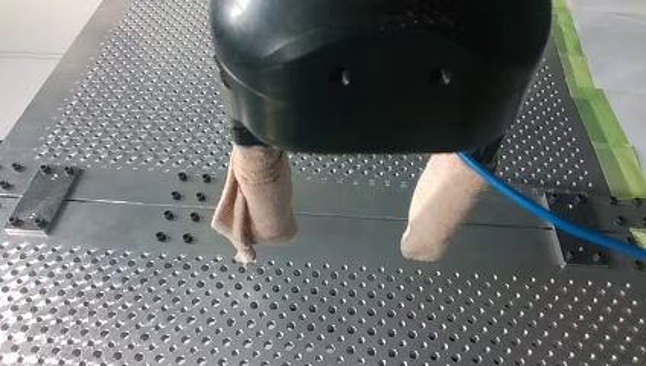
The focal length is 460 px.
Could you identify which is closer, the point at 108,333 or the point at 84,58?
the point at 108,333

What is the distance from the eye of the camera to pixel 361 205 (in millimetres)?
556

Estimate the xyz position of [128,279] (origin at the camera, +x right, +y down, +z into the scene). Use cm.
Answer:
(-21.1, 8.7, 49.1)

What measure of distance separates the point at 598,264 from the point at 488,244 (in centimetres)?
11.5

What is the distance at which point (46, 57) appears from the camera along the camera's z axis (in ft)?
5.949

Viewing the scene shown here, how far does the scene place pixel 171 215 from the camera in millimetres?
543

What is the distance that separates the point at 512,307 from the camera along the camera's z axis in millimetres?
475

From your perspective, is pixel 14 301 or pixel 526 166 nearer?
pixel 14 301

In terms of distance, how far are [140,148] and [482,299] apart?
1.509 feet

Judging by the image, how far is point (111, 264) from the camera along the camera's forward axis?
0.502 metres

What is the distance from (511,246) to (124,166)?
0.480 metres

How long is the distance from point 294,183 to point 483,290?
0.824 feet

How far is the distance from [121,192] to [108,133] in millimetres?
114

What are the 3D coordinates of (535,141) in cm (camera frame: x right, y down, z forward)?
(28.0, -7.6, 62.7)

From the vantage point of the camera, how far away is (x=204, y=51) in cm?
74.9

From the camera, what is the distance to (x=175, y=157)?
60.2 cm

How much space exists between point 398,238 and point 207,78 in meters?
0.392

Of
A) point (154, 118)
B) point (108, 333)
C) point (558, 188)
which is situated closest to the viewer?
point (108, 333)

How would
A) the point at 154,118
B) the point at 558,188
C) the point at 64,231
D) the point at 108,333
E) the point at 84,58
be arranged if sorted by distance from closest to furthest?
1. the point at 108,333
2. the point at 64,231
3. the point at 558,188
4. the point at 154,118
5. the point at 84,58

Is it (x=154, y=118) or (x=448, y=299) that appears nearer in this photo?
(x=448, y=299)

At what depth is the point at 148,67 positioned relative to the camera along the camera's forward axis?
0.721m

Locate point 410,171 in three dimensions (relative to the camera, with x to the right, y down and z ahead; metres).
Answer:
(0.105, -0.033, 0.591)

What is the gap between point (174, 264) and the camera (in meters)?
0.503
